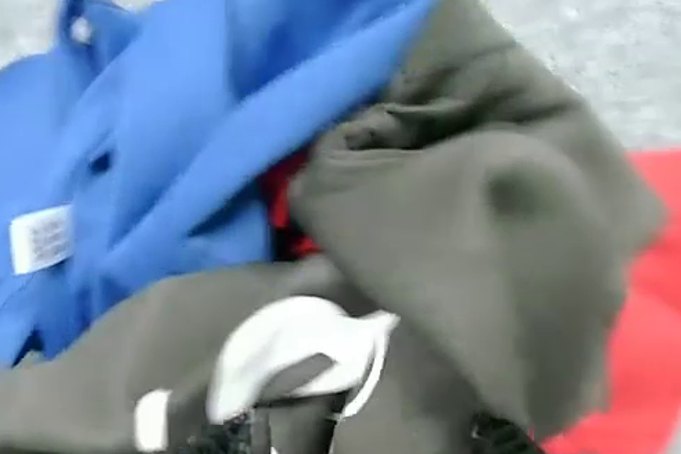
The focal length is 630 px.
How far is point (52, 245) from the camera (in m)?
0.16
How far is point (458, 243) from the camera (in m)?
0.14
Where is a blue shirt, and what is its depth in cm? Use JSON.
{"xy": [146, 133], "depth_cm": 15.1}
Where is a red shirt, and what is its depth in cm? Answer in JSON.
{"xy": [680, 286], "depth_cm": 22.1}
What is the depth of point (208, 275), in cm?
15.2
